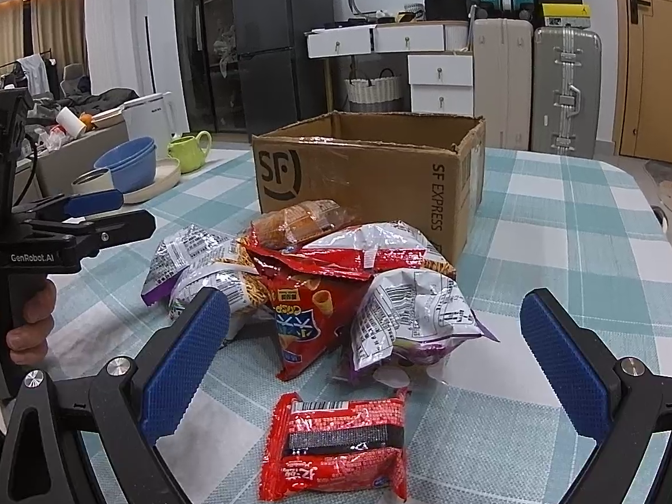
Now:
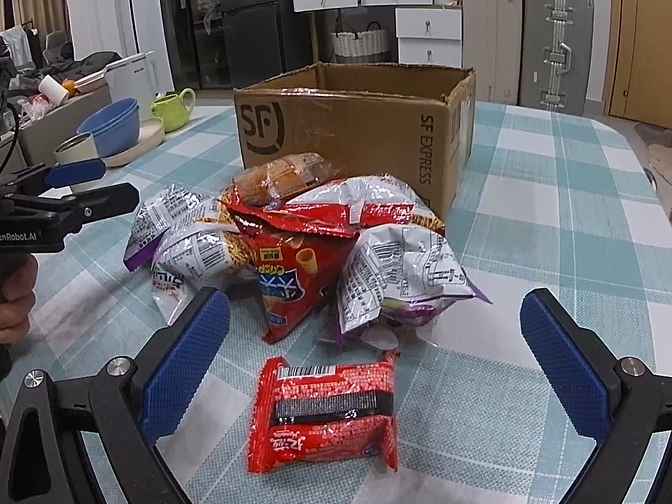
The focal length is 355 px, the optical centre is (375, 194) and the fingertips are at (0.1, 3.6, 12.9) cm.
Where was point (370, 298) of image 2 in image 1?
[382, 337]
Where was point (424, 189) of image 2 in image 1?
[435, 235]
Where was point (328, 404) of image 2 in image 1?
[340, 437]
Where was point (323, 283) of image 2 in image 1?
[338, 323]
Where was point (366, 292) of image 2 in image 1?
[379, 332]
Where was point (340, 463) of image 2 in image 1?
[350, 494]
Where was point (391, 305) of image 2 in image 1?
[403, 344]
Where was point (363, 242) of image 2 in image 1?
[377, 285]
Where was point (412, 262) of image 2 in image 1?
[423, 304]
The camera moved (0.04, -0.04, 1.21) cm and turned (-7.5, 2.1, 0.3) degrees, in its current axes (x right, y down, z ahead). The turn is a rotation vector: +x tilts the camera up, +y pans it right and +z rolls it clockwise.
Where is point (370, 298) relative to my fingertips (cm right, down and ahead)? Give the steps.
In image 1: (382, 337)
Lens distortion: too large to triangulate
Estimated depth ≈ 18.9 cm
Right of the camera ≈ -0.3 cm
Down from the camera ≈ 5.7 cm
From the fingertips = (right, down, depth) - fingertips = (-0.3, 5.7, 18.9) - (0.1, 3.6, 12.9) = (-0.4, 2.1, 6.0) cm
Would the fingertips close on that exact spot? no
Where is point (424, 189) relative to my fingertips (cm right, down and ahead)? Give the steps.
In image 1: (435, 235)
Lens distortion: small
With the camera's turn undone = (435, 235) rotated by (7.5, -2.1, -0.3) degrees = (421, 188)
Shift in x = 421 - 424 = -3 px, too small to triangulate
Estimated depth ≈ 31.7 cm
Right of the camera = (x - centre x) · depth / focal length = (424 - 375) · 31.7 / 355 = 4.4 cm
Down from the camera = (y - centre y) · depth / focal length = (189 - 194) · 31.7 / 355 = -0.4 cm
From the fingertips = (right, down, depth) - fingertips = (4.4, -0.4, 31.7) - (0.1, 3.6, 12.9) = (4.3, -4.0, 18.8) cm
Would the fingertips close on that exact spot? no
